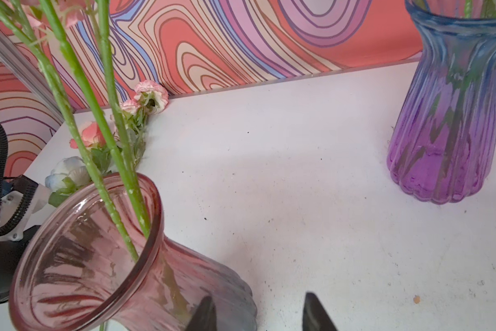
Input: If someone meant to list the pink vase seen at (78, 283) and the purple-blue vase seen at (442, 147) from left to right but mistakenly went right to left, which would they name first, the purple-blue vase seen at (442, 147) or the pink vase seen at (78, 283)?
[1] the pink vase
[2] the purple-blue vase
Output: 2
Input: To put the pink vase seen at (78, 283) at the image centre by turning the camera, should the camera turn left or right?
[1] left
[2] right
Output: 1
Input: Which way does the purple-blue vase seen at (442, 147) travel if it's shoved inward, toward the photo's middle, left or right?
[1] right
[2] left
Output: 2
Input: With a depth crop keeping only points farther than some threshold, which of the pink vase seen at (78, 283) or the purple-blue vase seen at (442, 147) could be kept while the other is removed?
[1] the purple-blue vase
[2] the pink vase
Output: 1
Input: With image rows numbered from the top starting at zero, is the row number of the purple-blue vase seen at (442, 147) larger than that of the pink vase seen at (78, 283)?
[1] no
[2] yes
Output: 1
